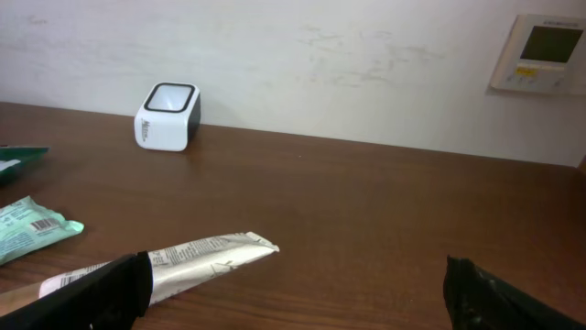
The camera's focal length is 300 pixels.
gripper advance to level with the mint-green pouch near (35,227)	17.2 centimeters
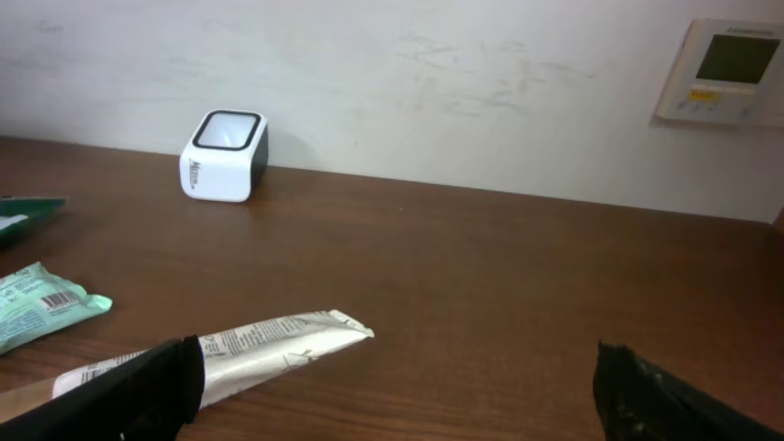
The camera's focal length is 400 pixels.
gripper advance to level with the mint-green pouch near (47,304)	17.2 centimeters
